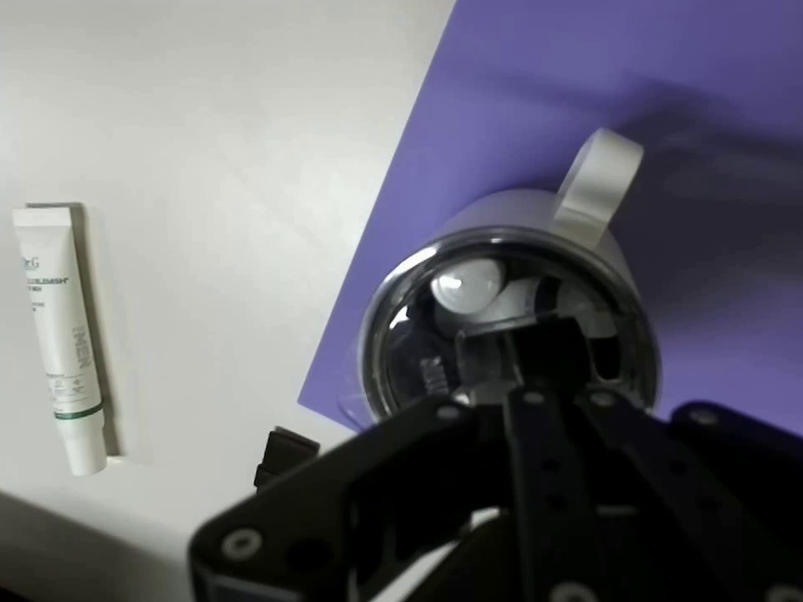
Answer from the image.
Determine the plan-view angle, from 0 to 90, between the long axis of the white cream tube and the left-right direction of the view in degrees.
85
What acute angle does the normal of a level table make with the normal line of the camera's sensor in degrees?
22
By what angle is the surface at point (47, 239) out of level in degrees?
19
